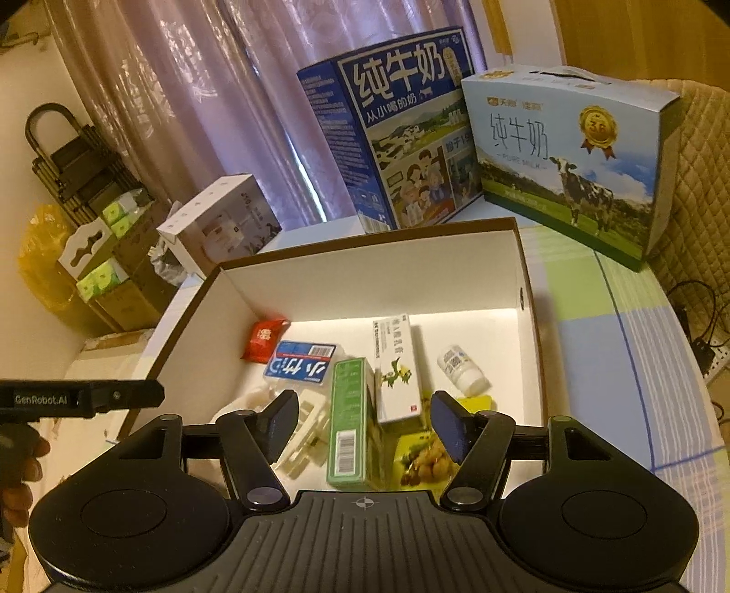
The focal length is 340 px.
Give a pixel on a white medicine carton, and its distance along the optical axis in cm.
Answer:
[397,370], 30.8 cm

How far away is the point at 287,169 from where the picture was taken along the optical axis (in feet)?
4.437

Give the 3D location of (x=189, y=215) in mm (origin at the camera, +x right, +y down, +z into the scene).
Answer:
(-308, -178, 526)

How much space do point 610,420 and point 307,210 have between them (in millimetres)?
1459

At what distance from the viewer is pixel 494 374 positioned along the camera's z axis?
1.009ft

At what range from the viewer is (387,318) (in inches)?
14.27

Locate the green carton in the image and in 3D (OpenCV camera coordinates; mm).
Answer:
(351,424), at (-10, 85, 260)

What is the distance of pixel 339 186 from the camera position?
143.8 centimetres

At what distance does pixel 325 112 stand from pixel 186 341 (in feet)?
1.034

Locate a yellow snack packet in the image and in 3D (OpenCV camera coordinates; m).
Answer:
(424, 456), at (0.050, 0.116, 0.264)

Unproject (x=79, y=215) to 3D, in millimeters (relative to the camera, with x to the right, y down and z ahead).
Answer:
(-1404, -499, 1185)

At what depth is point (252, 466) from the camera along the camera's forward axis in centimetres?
6.7

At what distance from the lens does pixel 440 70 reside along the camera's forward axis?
1.159ft

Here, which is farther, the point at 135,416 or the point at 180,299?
the point at 180,299

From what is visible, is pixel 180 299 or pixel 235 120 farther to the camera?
pixel 235 120

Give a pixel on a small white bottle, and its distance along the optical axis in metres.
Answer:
(461, 367), 0.298 metres

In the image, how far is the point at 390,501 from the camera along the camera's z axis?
57 mm

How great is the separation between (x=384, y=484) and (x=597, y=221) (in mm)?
371

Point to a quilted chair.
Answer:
(698,183)

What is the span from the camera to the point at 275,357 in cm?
37.2

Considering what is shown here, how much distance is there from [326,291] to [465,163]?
28.5 centimetres

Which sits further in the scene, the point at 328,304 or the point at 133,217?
the point at 133,217
